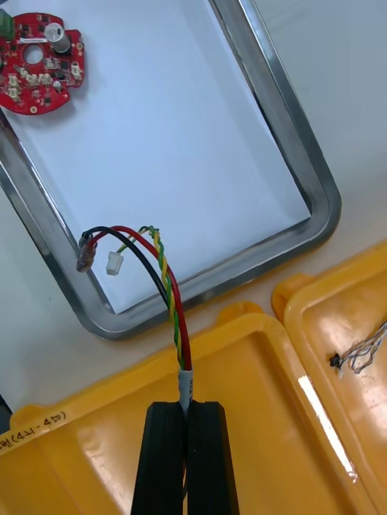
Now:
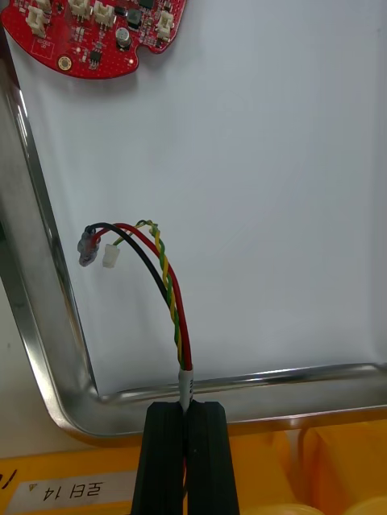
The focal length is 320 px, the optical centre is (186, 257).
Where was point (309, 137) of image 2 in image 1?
[179, 99]
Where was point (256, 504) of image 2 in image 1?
[224, 323]
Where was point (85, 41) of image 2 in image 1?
[40, 95]
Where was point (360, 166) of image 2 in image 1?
[217, 104]
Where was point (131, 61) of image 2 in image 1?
[65, 96]
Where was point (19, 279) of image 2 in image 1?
[41, 233]
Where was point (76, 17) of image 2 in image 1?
[32, 86]
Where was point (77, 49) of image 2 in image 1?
[38, 100]
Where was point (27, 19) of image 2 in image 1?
[9, 95]
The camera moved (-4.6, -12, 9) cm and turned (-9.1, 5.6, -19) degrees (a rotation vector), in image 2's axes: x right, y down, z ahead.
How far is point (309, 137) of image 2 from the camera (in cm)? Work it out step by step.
In image 1: (179, 99)
Lens distortion: small
With the camera's turn undone = (179, 99) rotated by (9.1, -5.6, 19) degrees = (212, 33)
Shift in y = 33 − 137 = -104 px
Pixels from centre = 33 − 257 = -224 px
Depth = (focal length × move down − pixels from centre × move ahead) ÷ shift = (320 × (-12) − (-224) × 9) ÷ (-104) = (-3840 − (-2016)) ÷ (-104) = -1824 ÷ (-104) = 17.5 cm
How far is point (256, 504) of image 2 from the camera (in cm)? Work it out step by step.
In image 1: (224, 323)
Lens distortion: too large to triangulate
Estimated depth ≈ 17.3 cm
